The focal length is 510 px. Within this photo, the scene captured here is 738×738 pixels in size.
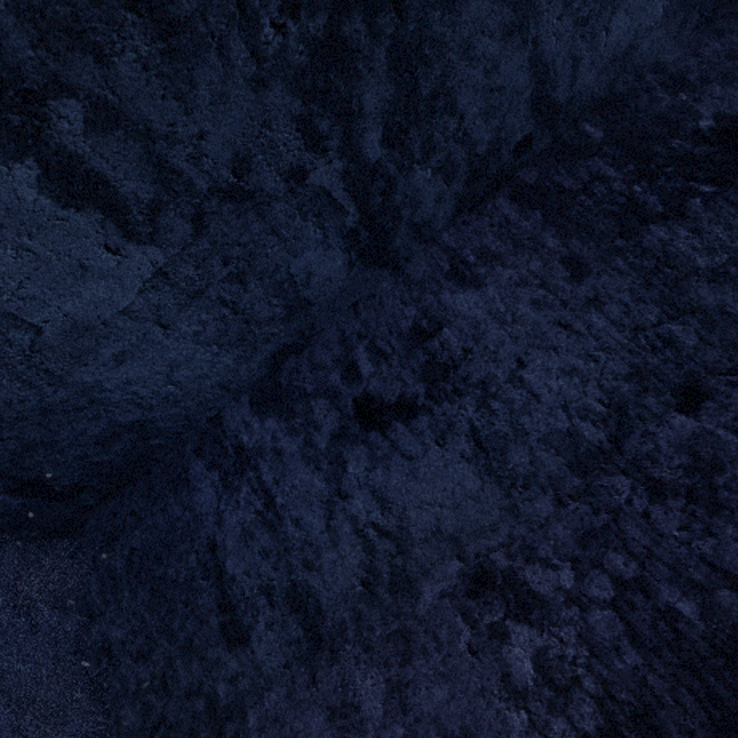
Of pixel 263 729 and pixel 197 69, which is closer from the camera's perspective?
pixel 197 69

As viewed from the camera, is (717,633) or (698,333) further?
(698,333)

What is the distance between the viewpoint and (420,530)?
301cm

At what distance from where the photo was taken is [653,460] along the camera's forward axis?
2.60m

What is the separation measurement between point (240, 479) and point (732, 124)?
404 centimetres

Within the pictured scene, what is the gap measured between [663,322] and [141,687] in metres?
4.00

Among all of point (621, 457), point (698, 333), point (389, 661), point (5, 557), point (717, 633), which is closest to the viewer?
point (717, 633)

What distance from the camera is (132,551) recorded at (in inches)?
144

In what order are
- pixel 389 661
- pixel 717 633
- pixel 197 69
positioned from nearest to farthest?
pixel 717 633 → pixel 197 69 → pixel 389 661

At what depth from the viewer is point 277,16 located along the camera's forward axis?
235 centimetres

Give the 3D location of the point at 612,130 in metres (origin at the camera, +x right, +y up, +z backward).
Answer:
(1.72, 1.66, -3.75)

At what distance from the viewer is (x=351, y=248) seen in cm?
349

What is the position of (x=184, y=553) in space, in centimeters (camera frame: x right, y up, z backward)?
(-128, -130, -350)

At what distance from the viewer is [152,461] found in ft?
12.7

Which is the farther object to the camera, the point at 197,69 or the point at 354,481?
the point at 354,481

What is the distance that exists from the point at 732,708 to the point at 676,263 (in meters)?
2.48

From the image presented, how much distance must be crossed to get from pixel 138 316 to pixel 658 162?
3439 mm

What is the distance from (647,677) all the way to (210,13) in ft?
10.1

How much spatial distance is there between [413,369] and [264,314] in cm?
106

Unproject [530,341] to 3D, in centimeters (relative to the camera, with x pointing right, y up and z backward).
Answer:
(104, 16, -328)

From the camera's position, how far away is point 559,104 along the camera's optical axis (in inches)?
143

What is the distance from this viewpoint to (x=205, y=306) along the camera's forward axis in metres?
3.16

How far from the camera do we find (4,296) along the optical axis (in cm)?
249
